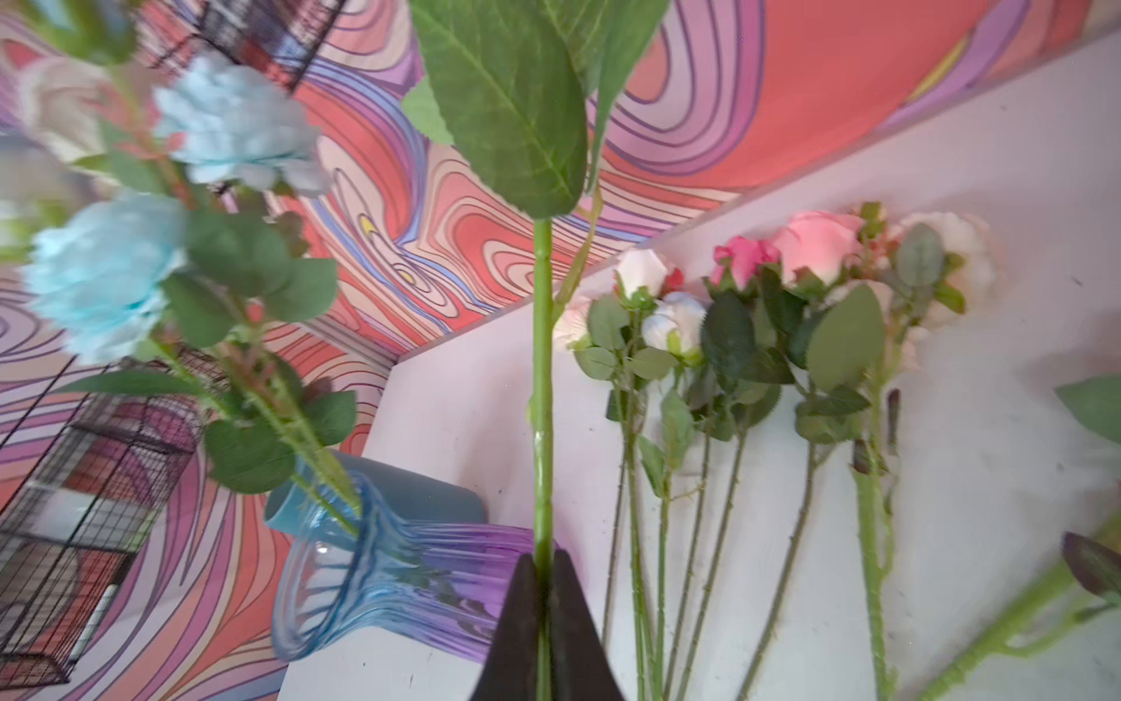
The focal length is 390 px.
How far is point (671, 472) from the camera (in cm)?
31.6
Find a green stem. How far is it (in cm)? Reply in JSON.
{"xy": [990, 638], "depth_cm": 19.7}
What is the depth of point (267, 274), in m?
0.187
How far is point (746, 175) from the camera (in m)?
0.448
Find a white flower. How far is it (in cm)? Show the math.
Pixel: (640, 269)
Edge pixels: (616, 273), (668, 273)
Apparent size = 668 − 616 = 52 px
True size ≈ 5.1 cm
Depth = focal length × true size / apparent size = 390 × 5.1 / 52 = 38.2 cm
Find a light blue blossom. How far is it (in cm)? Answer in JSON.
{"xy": [103, 261], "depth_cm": 14.9}
